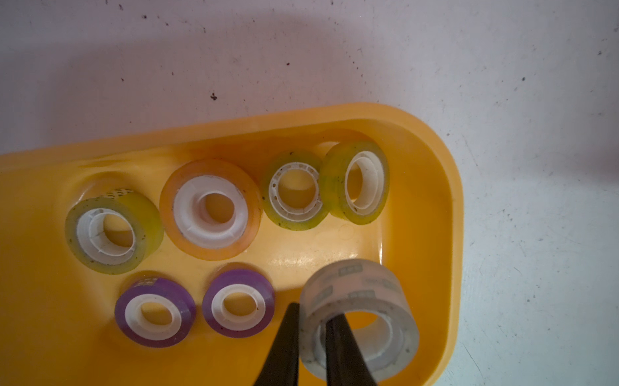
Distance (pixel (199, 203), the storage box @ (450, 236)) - 13.7 cm.
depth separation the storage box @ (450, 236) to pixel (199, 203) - 2.3 cm.
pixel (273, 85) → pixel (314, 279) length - 11.1 cm.
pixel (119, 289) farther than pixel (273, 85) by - 2.7 cm.
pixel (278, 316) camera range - 18.2 cm.
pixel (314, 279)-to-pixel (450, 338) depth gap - 3.3 cm.
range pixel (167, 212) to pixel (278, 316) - 11.5 cm.
